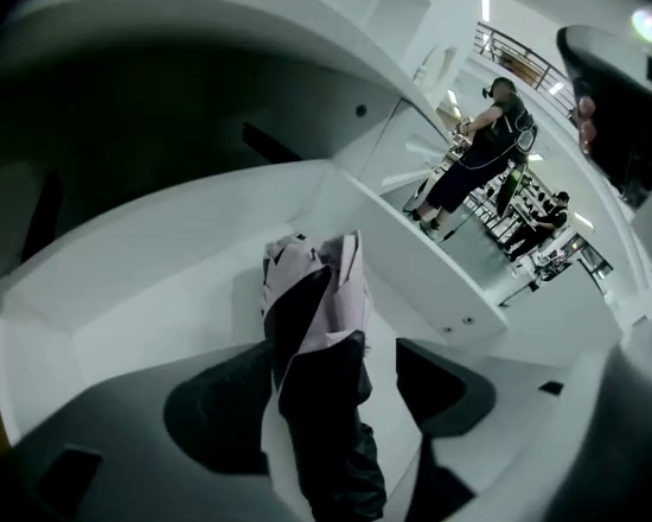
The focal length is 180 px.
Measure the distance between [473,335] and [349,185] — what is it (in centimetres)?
24.5

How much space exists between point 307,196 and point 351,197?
5.7 centimetres

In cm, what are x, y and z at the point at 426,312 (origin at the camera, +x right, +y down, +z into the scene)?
(12.9, 6.8, 21.0)

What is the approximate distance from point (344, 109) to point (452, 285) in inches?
9.32

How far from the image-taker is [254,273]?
0.18 metres

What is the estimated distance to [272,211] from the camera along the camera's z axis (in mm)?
197

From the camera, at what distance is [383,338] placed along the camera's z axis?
187 mm

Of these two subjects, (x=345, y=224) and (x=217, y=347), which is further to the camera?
(x=345, y=224)

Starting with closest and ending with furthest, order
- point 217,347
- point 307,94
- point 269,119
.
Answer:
point 217,347
point 307,94
point 269,119

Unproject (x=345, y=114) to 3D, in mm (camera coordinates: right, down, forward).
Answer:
(22, -170, 171)

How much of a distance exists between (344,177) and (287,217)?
0.09 meters

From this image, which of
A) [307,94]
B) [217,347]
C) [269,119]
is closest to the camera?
[217,347]

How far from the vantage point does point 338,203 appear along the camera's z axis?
0.22 m

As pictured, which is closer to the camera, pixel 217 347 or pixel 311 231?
pixel 217 347

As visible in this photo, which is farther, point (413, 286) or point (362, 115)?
point (413, 286)

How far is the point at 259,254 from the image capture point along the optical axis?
0.19 meters

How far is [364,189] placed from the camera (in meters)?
0.20

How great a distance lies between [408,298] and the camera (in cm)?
21.9

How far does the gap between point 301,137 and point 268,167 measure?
10.7cm

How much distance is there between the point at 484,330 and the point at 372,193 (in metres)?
0.22

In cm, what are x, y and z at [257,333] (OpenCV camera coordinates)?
(-6.0, 6.4, 14.7)

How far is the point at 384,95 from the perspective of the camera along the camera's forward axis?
139 millimetres

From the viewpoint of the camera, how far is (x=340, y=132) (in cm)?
18.6
